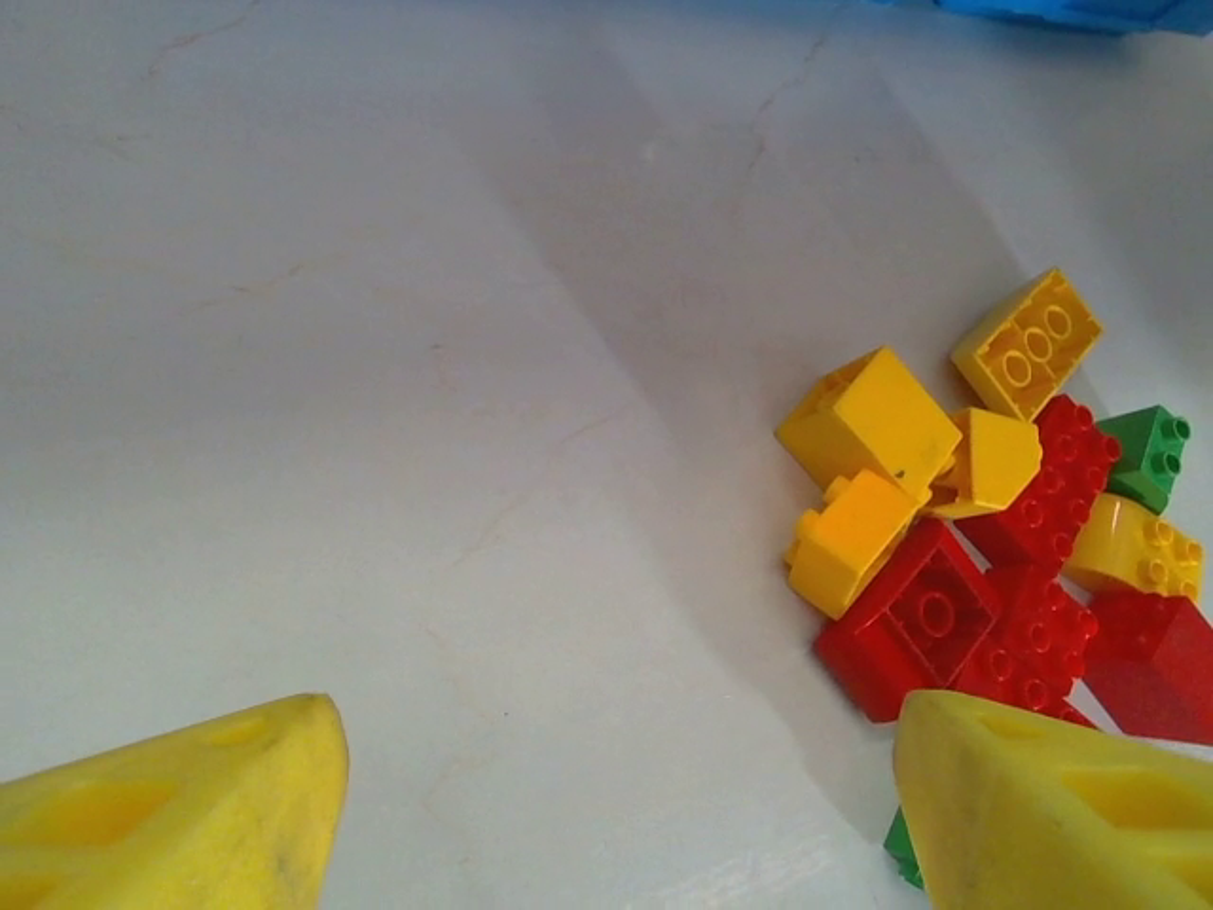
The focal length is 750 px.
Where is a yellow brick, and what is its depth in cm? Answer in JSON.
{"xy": [1033, 340], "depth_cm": 27.2}
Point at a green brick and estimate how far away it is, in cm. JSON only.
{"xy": [1151, 436], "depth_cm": 26.7}
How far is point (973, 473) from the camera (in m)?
0.229
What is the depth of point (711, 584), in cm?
22.3
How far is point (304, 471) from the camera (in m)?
0.189
